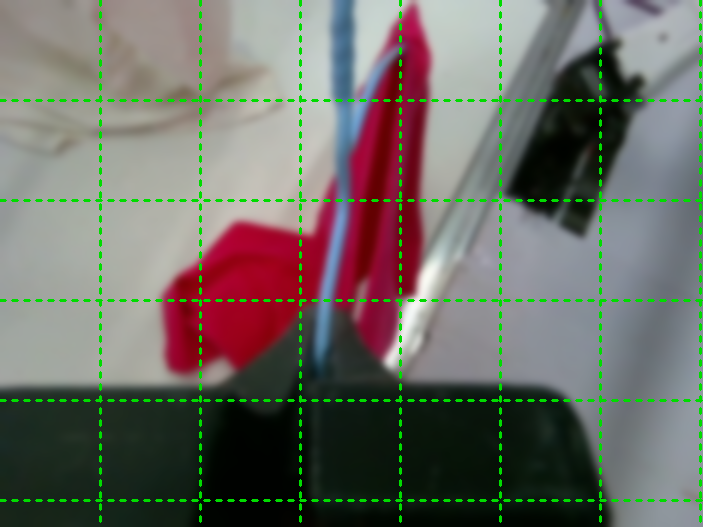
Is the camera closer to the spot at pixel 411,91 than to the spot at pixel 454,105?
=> yes
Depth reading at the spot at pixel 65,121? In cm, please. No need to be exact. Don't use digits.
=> fifty-four centimetres
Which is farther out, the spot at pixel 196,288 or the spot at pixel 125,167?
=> the spot at pixel 125,167
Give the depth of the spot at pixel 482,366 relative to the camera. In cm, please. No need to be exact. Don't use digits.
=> fifty centimetres
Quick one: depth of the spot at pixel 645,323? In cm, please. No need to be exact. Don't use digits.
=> fifty-two centimetres
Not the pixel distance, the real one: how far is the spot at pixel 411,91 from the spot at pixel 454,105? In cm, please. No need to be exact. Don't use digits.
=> forty-one centimetres
